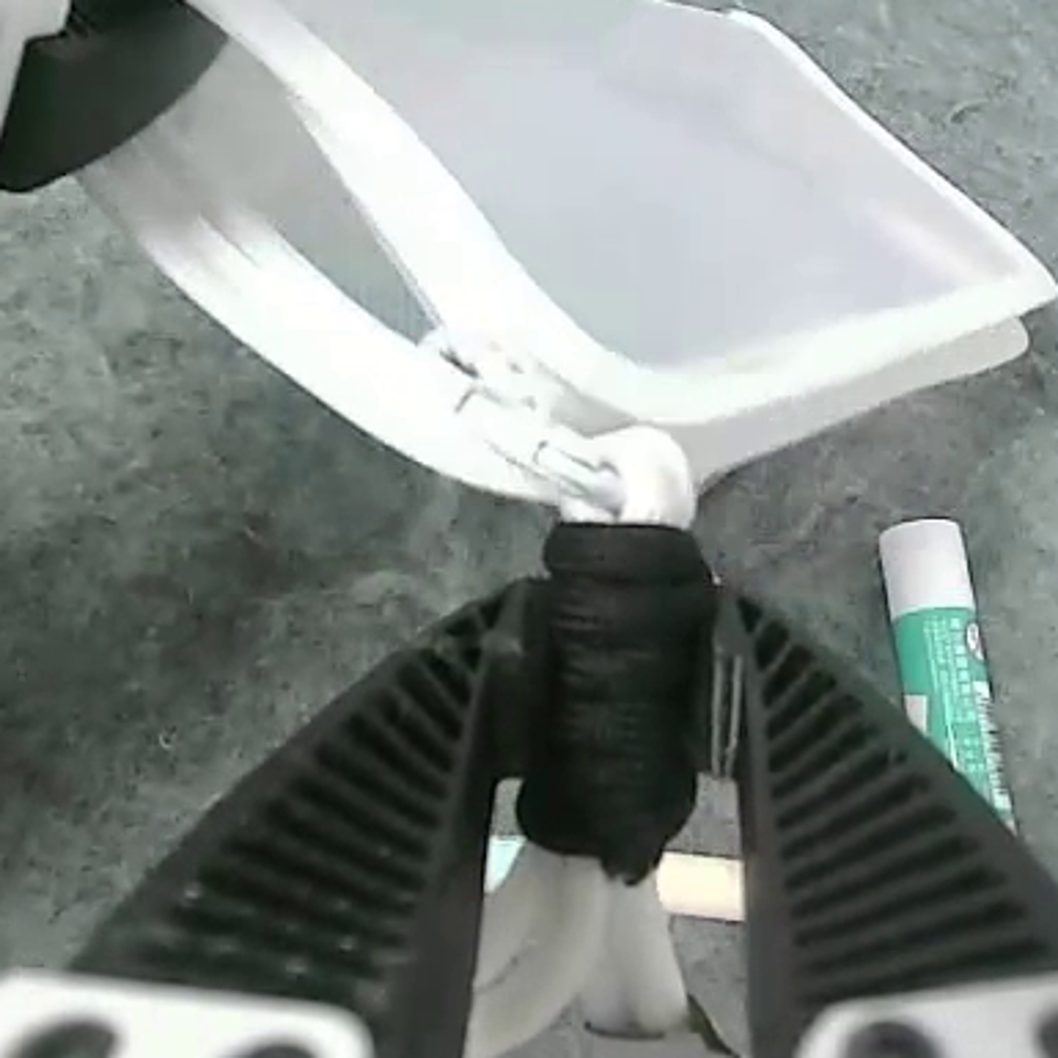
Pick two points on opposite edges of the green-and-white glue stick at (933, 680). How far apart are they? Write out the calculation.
True size ≈ 1.9 cm
Endpoints: (903, 686), (986, 671)
Size in pixels = √((986 - 903)² + (686 - 671)²) = 84 px
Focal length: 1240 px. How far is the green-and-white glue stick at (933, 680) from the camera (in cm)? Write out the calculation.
Depth = focal length × true size / size in pixels = 1240 × 1.9 / 84 = 28.0 cm
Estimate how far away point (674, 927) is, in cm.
25.9
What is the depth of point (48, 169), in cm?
16.2
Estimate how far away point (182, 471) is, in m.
0.285
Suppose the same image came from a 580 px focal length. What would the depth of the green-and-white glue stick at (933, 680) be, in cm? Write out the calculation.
Depth = focal length × true size / size in pixels = 580 × 1.9 / 84 = 13.1 cm
